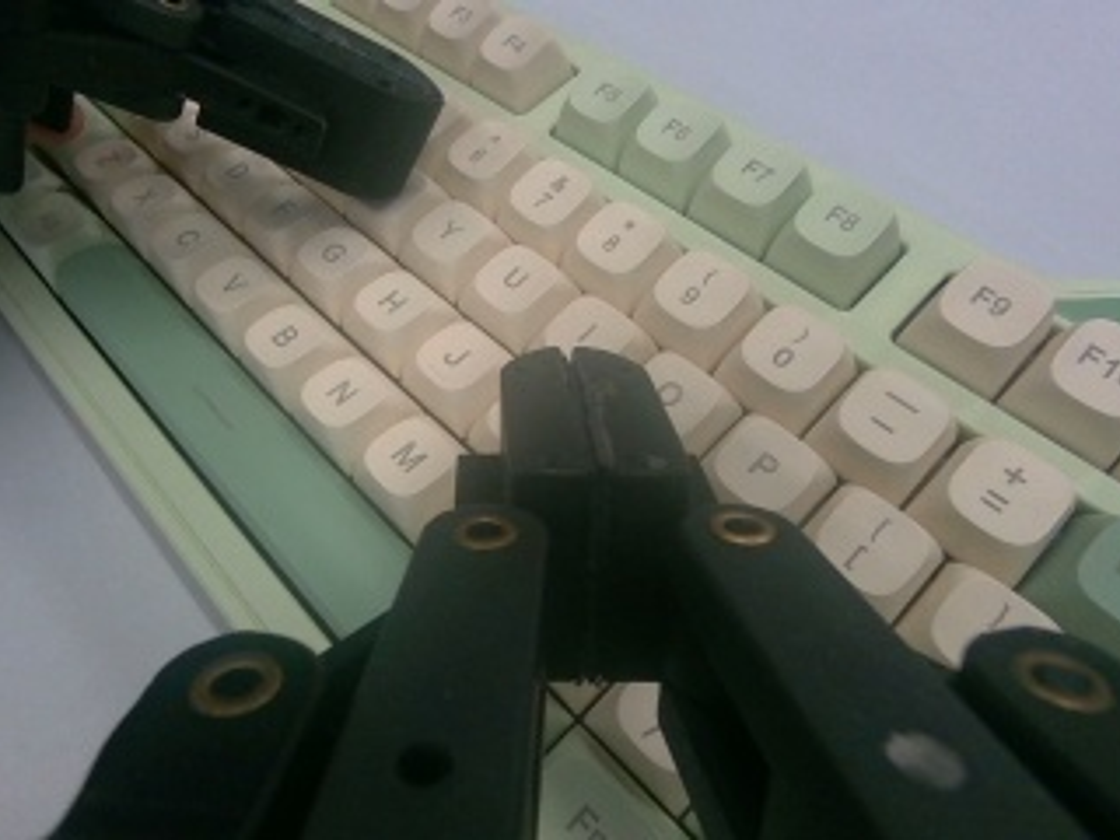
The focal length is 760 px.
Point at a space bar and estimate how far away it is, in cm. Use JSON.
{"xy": [330, 547], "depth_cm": 12.4}
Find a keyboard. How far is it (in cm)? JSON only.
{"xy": [992, 428], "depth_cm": 12.1}
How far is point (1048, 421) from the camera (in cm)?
11.9
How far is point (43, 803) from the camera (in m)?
0.132
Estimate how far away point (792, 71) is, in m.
0.220
